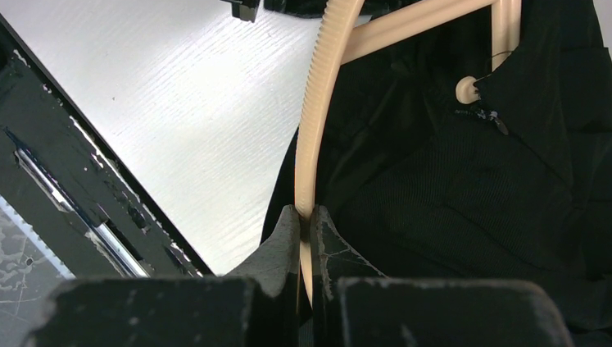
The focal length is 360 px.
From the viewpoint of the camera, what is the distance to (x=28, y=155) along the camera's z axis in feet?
1.069

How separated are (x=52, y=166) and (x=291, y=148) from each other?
0.746 feet

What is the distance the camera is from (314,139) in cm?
11.9

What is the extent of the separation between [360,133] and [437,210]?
7.8 centimetres

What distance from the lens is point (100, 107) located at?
31.0cm

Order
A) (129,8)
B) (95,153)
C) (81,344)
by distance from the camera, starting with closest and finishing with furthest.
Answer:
(81,344) < (129,8) < (95,153)

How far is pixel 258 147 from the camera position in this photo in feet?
0.993

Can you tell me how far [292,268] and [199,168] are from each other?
25.0 centimetres

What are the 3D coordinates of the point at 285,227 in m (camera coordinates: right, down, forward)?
(-0.007, 0.017, 0.114)

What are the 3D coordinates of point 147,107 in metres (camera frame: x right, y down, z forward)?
(-0.136, -0.057, 0.305)

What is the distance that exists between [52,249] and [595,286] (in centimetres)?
47.9

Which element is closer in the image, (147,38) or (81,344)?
(81,344)

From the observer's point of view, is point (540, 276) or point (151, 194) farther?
point (151, 194)

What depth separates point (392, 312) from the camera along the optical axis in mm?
32

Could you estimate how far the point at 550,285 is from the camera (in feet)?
0.848

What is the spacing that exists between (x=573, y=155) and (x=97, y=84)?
382mm

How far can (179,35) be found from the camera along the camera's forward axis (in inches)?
11.25

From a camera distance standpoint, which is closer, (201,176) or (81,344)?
(81,344)

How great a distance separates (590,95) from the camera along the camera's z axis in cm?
23.7

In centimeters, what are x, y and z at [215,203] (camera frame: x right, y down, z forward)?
(-8.2, 2.7, 32.2)

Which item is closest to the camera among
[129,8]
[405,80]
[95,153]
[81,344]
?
[81,344]

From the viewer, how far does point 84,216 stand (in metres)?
0.340

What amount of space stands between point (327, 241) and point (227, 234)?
24.3 centimetres
